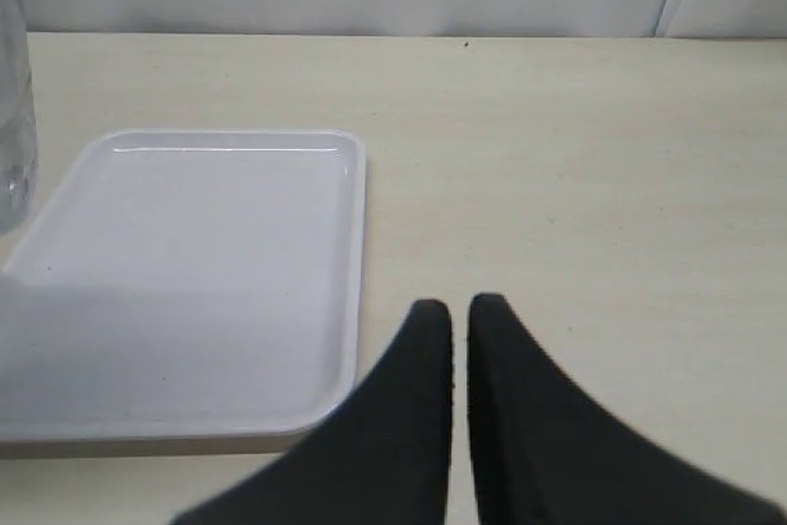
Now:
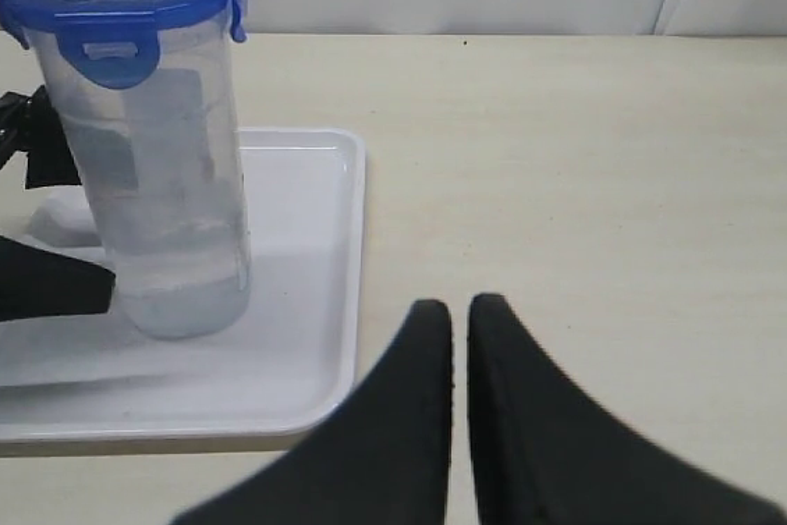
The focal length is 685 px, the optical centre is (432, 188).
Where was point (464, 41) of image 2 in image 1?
[466, 43]
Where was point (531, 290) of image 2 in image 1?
[531, 291]
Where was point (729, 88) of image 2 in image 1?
[729, 90]
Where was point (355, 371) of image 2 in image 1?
[356, 371]
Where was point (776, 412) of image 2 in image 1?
[775, 414]
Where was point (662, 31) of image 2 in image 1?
[663, 33]
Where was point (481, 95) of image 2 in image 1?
[482, 97]
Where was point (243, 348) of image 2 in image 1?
[244, 349]
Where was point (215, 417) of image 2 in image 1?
[216, 416]
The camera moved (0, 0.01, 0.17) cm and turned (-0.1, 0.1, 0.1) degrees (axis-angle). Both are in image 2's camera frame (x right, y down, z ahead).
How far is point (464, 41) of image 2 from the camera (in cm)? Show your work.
Match in image 1: (466, 43)
Lens distortion: small
Without the rotation = (466, 43) rotated by (0.1, -0.1, -0.1) degrees = (465, 42)
Parallax in x = 465 − 464 = 1 px, too small to triangulate
Estimated depth ≈ 72.7 cm
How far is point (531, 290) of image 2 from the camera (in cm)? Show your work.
Match in image 1: (531, 291)
Lens distortion: small
Without the rotation = (531, 291) rotated by (0.1, -0.1, -0.1) degrees = (530, 290)
Parallax in x = 530 − 531 = -1 px, too small to triangulate
Estimated depth ≈ 41.0 cm
